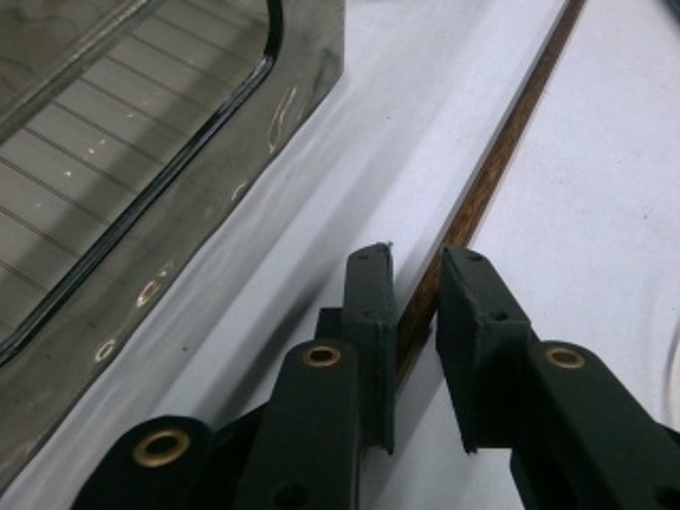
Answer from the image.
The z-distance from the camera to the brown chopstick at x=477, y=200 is 12.6 centimeters.
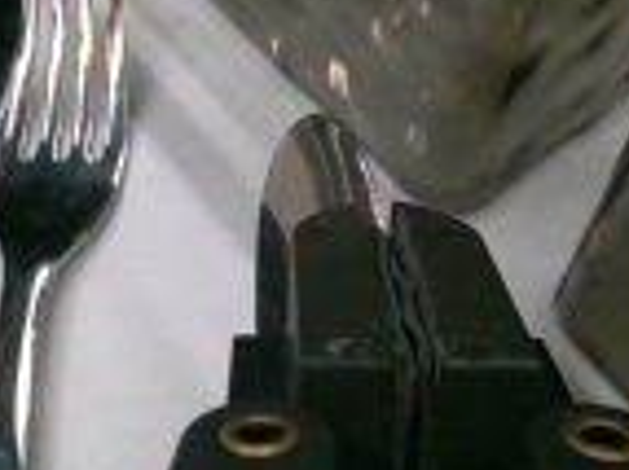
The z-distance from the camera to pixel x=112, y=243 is 17.0 centimeters.
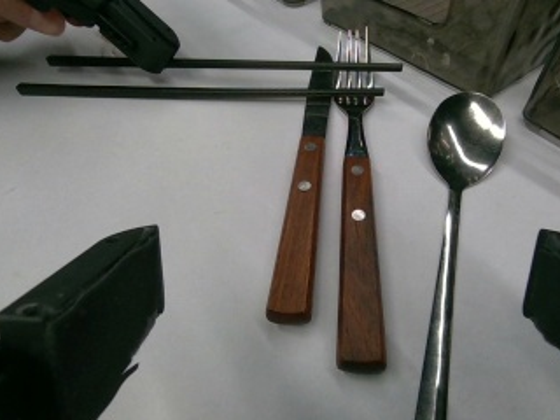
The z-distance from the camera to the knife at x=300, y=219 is 15.7 centimeters.
